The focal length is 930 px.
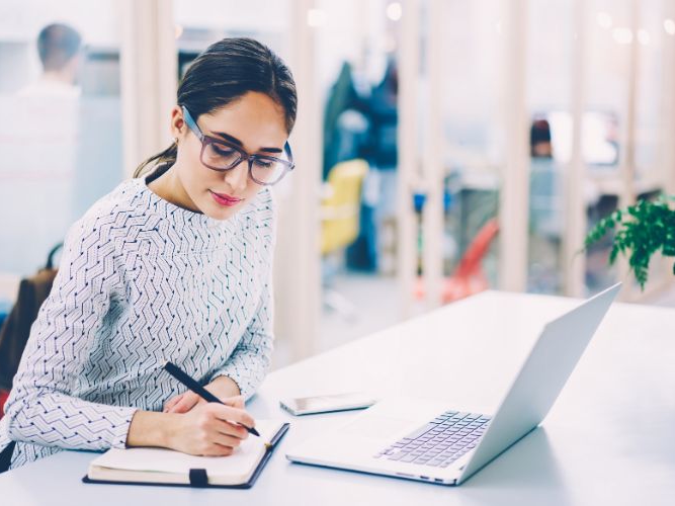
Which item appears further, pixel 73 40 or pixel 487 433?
pixel 73 40

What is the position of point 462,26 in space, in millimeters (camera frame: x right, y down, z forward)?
(691, -1246, 5124)

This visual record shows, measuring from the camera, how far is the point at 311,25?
372cm

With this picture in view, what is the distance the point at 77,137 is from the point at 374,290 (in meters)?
3.91

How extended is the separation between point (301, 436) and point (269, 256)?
1.49 ft

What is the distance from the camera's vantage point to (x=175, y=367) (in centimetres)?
134

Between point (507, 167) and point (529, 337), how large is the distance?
312cm

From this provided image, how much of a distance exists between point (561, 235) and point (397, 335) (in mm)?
3774

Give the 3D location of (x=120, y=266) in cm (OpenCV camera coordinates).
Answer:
(-33, 2, 144)

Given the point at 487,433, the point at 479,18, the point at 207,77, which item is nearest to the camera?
the point at 487,433

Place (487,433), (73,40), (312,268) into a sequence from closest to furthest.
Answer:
1. (487,433)
2. (73,40)
3. (312,268)

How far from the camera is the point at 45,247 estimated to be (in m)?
2.92

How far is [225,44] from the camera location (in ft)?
4.86

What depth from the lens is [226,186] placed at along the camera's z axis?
146cm

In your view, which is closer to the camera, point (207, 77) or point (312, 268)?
point (207, 77)

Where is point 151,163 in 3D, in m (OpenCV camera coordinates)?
(-0.35, -0.17, 1.76)

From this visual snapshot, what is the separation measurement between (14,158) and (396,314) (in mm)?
3404

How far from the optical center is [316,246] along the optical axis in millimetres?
3896

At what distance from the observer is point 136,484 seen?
1236 mm

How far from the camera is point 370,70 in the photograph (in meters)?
7.23

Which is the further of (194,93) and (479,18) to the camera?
(479,18)

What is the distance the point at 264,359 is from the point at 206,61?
0.57 meters

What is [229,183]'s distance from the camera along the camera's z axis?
4.75 feet
